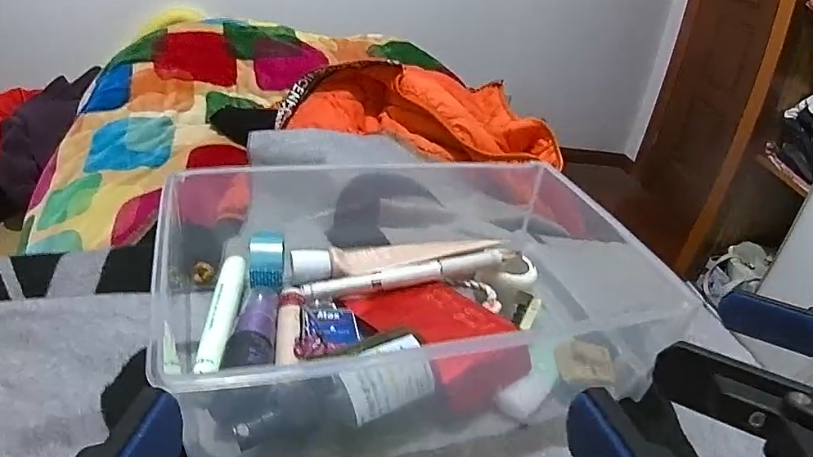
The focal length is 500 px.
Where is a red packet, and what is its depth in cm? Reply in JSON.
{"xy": [432, 311], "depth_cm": 27.2}
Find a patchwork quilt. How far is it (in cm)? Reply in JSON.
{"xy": [141, 126], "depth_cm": 66.4}
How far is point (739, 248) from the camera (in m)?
1.36
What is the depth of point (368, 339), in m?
0.23
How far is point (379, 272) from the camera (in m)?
0.30
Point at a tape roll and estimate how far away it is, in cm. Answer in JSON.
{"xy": [268, 244], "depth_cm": 28.0}
